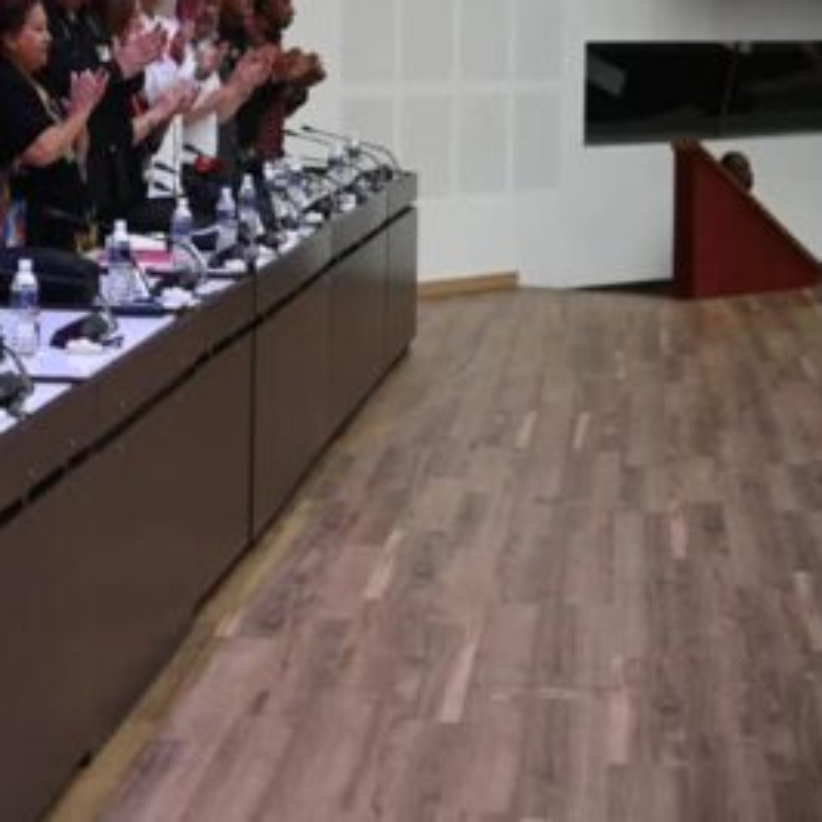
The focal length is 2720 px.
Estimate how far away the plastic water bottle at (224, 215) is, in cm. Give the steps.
Edge pixels: (228, 186), (226, 252)
Actual span ≈ 16.5 cm
Span in pixels = √((228 - 226)² + (252 - 186)²) = 66 px
Depth = focal length · actual span / span in pixels = 2720 · 16.5 / 66 = 680.0 cm
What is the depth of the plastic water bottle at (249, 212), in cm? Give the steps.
Edge pixels: (246, 174), (253, 261)
Actual span ≈ 22.2 cm
Span in pixels = √((253 - 246)² + (261 - 174)²) = 87 px
Depth = focal length · actual span / span in pixels = 2720 · 22.2 / 87 = 694.1 cm
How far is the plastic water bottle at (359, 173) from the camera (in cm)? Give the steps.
Edge pixels: (359, 139), (360, 198)
Actual span ≈ 21.1 cm
Span in pixels = √((360 - 359)² + (198 - 139)²) = 59 px
Depth = focal length · actual span / span in pixels = 2720 · 21.1 / 59 = 972.7 cm
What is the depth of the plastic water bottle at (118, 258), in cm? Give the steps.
Edge pixels: (114, 220), (131, 303)
Actual span ≈ 17.7 cm
Span in pixels = √((131 - 114)² + (303 - 220)²) = 85 px
Depth = focal length · actual span / span in pixels = 2720 · 17.7 / 85 = 566.4 cm
